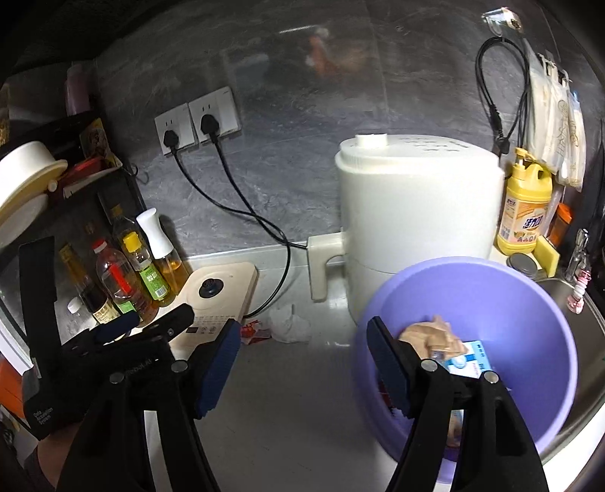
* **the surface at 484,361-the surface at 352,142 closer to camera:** surface at 484,361
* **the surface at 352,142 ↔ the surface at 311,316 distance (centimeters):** 28
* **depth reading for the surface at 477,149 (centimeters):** 20
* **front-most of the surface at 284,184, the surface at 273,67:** surface at 273,67
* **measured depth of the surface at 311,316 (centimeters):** 39
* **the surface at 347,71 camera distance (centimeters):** 29
